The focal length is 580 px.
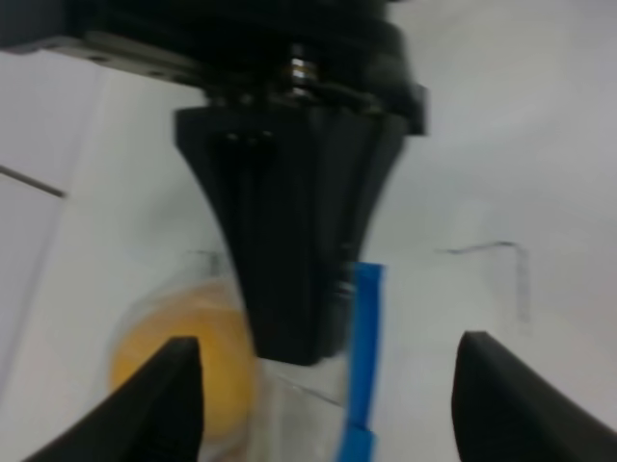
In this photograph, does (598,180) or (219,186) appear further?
(598,180)

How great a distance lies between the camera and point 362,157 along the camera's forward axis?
17.7 cm

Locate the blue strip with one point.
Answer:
(364, 337)

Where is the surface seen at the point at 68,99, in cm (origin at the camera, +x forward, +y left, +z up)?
(60.3, 25.0, 13.8)

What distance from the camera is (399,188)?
0.302 metres

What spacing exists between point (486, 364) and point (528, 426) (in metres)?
0.018

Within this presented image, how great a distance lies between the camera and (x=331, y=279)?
176 millimetres

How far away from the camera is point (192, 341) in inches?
4.59

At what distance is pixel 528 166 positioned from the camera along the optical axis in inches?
10.10

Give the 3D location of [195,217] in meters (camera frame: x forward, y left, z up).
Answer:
(0.425, 0.086, 0.013)

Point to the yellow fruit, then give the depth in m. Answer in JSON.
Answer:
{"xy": [225, 364], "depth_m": 0.263}

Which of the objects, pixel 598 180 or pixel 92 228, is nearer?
pixel 598 180

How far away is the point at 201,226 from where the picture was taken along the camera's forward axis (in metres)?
0.414

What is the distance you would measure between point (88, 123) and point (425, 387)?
1.644 feet

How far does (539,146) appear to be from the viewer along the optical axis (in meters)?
0.258

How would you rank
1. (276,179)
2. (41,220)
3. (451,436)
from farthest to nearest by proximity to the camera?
(41,220) > (451,436) > (276,179)

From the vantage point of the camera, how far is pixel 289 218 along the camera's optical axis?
17.1 centimetres

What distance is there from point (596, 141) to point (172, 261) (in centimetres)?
28.8

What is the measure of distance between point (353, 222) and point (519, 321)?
0.310ft
